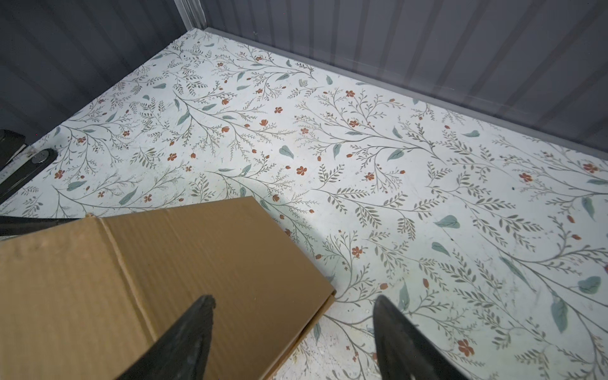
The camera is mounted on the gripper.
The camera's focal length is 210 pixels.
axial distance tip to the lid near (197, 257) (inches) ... 2.7
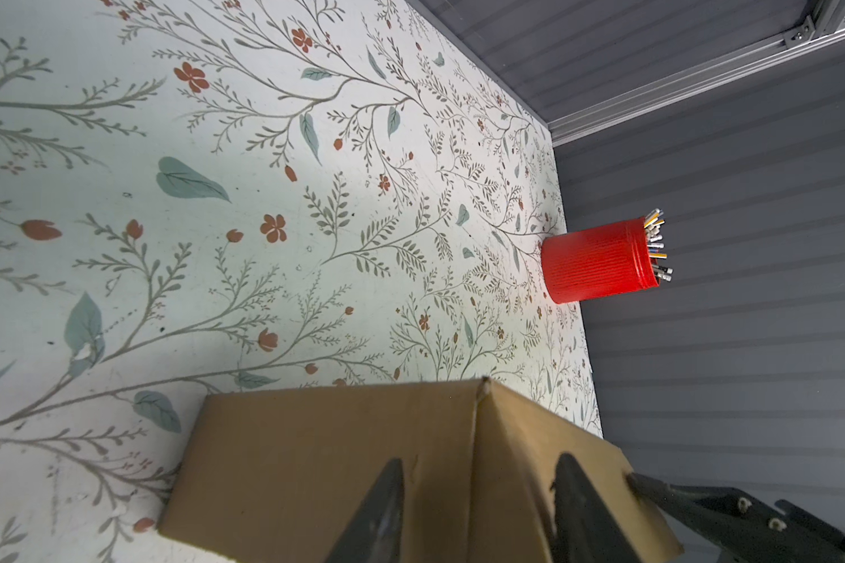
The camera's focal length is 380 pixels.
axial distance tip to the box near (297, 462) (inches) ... 1.0
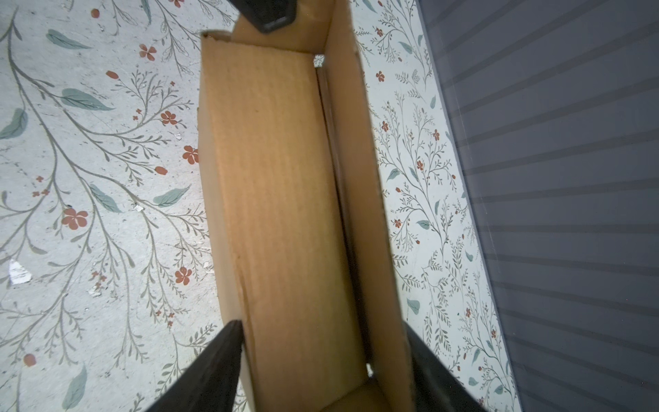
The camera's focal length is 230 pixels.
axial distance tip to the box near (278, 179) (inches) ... 1.0
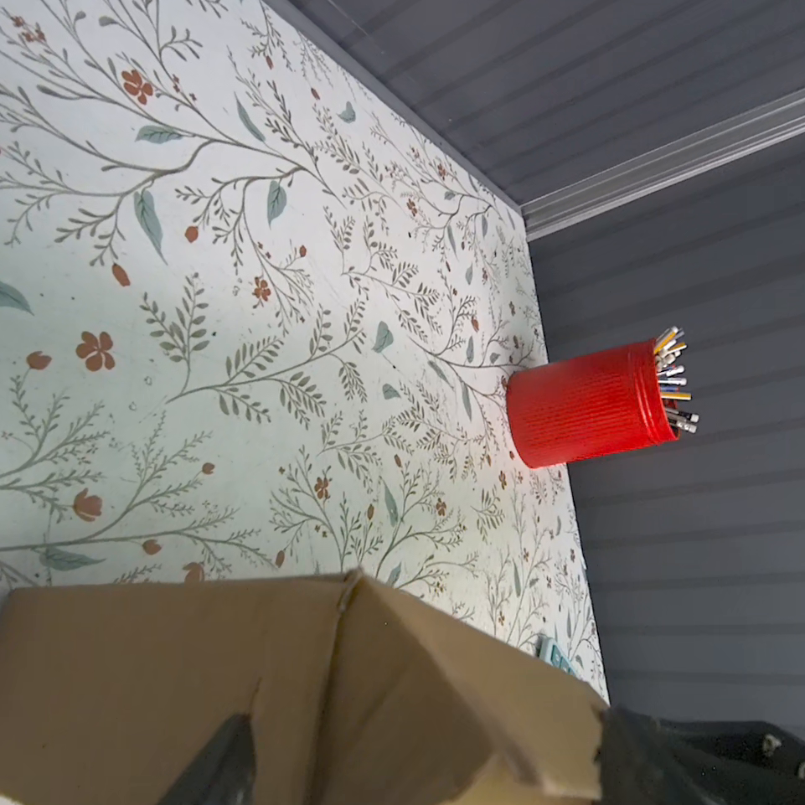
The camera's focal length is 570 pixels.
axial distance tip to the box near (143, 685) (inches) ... 1.4
